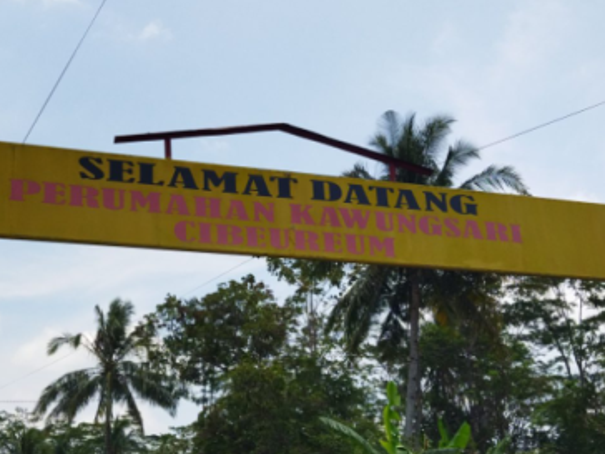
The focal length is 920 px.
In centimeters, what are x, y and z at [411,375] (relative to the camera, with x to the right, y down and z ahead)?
(304, 416, 2598)

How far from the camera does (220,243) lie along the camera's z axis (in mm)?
7989

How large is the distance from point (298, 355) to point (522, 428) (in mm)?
12820

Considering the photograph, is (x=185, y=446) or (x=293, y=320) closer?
(x=293, y=320)

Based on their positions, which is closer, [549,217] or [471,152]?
[549,217]

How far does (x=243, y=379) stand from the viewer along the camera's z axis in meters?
26.9

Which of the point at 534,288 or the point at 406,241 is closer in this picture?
the point at 406,241

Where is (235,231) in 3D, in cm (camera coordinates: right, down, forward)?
(-59, 4, 806)

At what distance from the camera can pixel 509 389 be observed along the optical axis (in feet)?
120

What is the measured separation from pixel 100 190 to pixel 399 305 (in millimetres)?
20557

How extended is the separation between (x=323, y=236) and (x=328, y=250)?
0.46 ft

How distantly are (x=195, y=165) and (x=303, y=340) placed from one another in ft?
77.5

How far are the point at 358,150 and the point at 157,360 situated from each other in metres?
24.2

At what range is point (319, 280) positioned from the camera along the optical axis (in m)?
28.7

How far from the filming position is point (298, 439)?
27.8 meters

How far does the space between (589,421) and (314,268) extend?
1166 cm

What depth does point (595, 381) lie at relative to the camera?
3542 centimetres

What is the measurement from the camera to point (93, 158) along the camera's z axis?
7.85 meters

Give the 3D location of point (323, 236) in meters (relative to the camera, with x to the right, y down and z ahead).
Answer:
(0.18, 0.09, 8.26)

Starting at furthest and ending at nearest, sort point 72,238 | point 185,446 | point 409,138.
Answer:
point 185,446 → point 409,138 → point 72,238

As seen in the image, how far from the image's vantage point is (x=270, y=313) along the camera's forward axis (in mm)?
28512

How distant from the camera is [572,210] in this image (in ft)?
30.9

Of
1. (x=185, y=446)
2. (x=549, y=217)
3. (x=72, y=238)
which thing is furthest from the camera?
(x=185, y=446)
